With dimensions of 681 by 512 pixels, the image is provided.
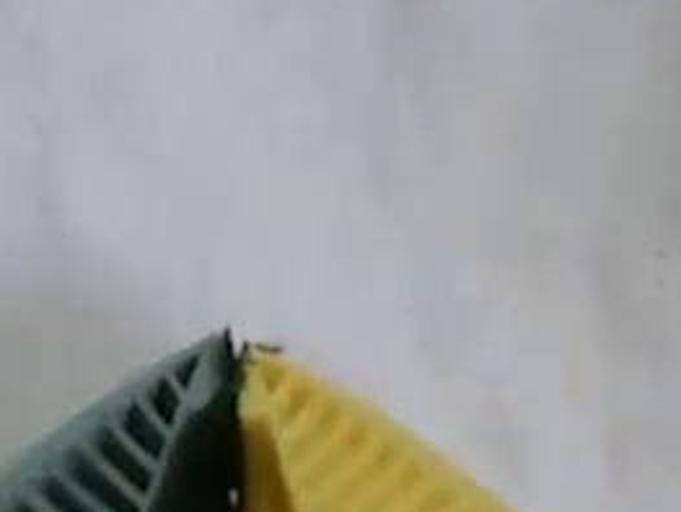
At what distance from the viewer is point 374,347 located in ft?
0.52

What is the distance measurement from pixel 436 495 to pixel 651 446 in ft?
0.20

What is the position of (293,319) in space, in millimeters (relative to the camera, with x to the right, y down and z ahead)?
(-6, 9, 161)

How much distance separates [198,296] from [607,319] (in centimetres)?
5.6

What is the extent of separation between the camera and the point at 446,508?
0.10 metres

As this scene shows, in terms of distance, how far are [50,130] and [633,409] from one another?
0.09 meters

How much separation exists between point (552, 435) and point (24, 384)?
0.07 meters

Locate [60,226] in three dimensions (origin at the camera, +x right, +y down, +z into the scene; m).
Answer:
(-0.039, -0.004, 0.163)

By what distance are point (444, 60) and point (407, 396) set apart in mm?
48

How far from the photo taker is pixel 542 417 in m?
0.16

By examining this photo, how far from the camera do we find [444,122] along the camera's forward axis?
16.6cm

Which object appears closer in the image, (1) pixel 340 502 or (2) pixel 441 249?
(1) pixel 340 502

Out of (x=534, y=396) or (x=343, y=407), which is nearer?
(x=343, y=407)

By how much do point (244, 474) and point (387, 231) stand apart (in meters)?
0.05

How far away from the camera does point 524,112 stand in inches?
6.55

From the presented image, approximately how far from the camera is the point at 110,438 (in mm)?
111

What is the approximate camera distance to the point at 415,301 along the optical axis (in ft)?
0.53

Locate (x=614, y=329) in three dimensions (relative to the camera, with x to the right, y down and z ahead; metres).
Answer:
(0.037, 0.010, 0.160)

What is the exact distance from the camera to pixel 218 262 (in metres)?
0.16

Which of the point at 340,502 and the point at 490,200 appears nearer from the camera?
the point at 340,502

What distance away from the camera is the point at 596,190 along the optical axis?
0.538 feet
